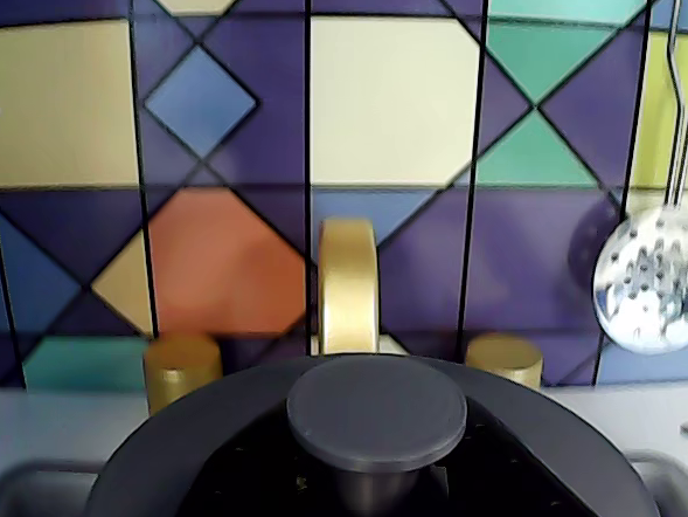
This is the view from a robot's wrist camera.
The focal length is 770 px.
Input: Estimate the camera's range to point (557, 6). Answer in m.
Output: 0.241 m
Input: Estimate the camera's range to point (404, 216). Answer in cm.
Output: 26.9 cm
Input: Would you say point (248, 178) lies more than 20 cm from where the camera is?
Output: yes
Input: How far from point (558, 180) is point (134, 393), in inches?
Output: 7.1 in
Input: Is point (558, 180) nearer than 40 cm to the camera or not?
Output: yes
